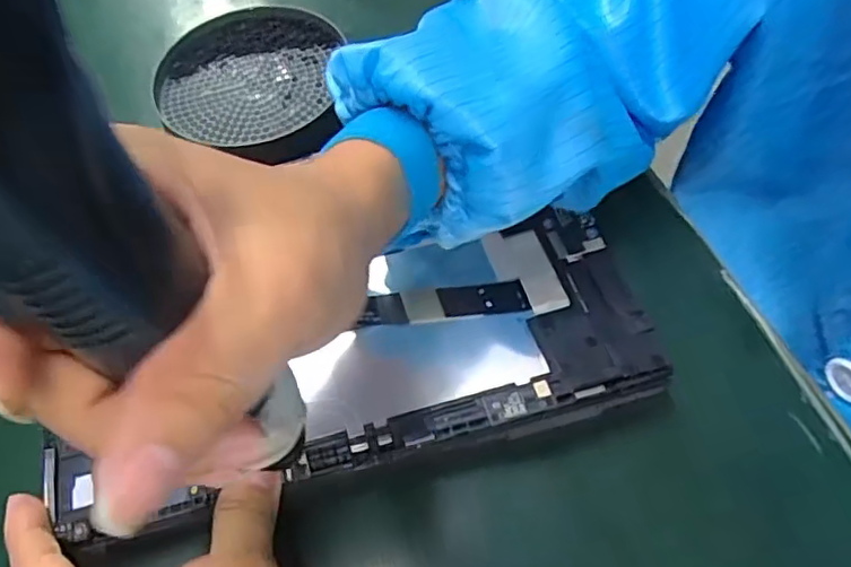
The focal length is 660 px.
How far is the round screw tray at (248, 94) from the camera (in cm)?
37.5
